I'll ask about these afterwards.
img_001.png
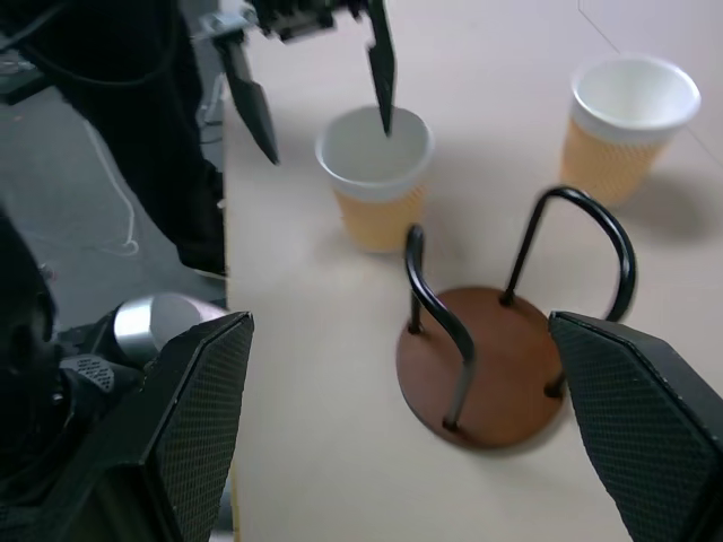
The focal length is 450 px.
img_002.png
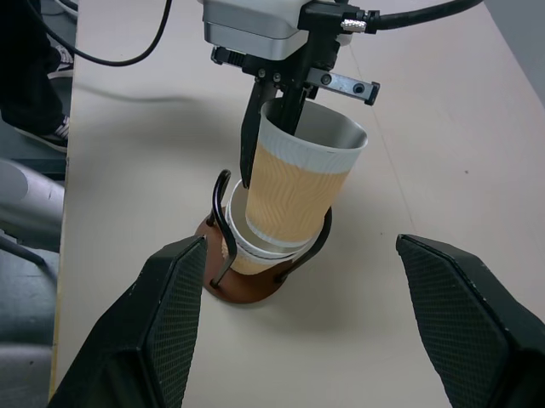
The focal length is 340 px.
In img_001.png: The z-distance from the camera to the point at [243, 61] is 26.6 centimetres.
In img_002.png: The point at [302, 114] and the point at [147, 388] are 21.0 centimetres apart.
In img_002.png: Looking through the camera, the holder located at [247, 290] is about 34.0 centimetres away.
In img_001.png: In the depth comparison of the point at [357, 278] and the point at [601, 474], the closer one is the point at [601, 474].
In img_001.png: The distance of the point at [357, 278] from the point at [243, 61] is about 16.2 centimetres.
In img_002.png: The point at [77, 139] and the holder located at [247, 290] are 24.8 centimetres apart.
